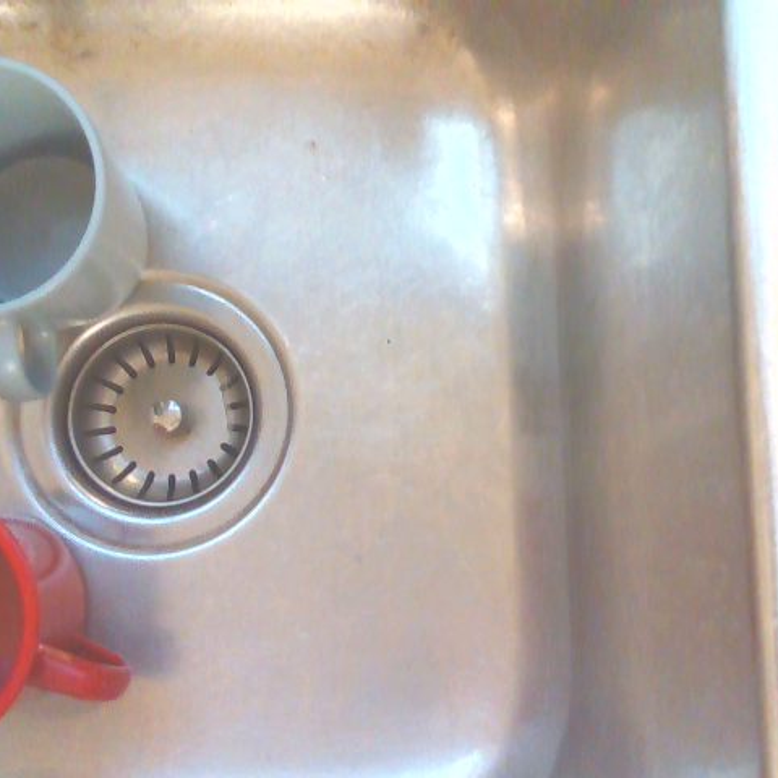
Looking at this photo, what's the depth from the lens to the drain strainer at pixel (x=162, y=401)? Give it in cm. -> 40.7 cm
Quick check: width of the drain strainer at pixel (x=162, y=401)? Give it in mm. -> 76 mm
